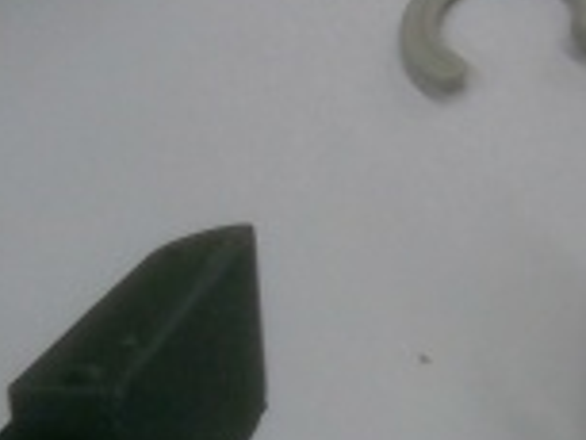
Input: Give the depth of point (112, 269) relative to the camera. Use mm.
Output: About 246 mm
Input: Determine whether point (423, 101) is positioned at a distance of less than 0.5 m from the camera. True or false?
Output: True
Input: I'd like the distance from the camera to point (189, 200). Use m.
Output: About 0.25 m
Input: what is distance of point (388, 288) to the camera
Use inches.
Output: About 8 in
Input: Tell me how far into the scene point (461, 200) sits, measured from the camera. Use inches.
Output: About 9 in
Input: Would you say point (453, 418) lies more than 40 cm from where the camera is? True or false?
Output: False
